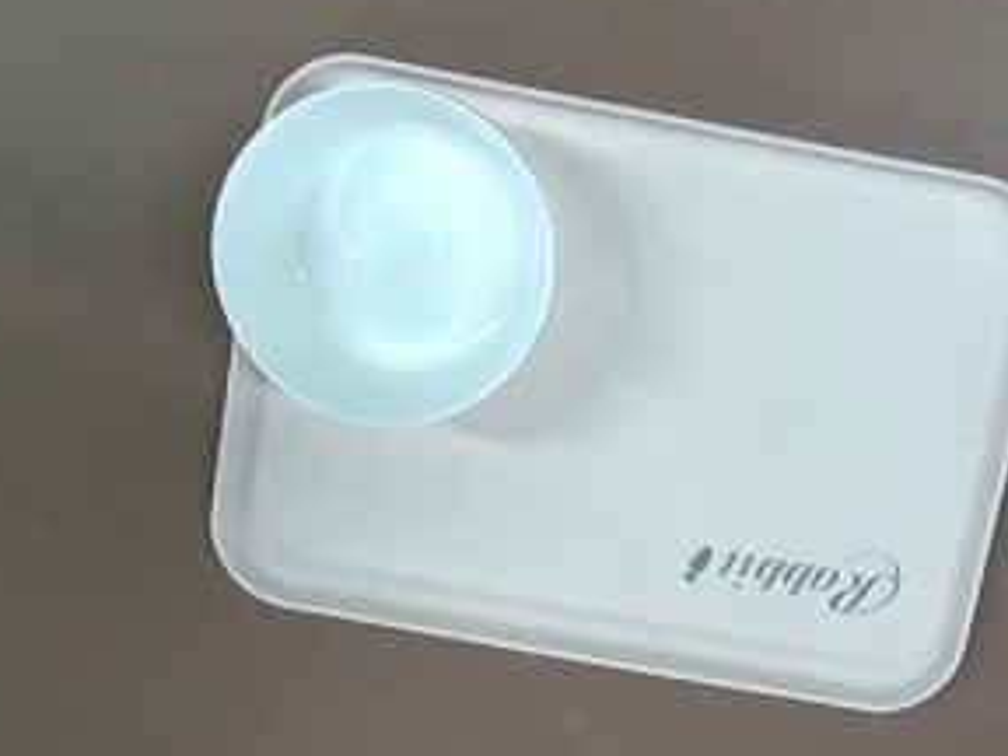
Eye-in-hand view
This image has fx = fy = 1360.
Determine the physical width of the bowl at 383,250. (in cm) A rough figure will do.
12 cm
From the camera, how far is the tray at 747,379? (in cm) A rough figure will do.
54 cm
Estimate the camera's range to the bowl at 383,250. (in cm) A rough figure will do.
51 cm
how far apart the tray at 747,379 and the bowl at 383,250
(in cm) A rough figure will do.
15 cm
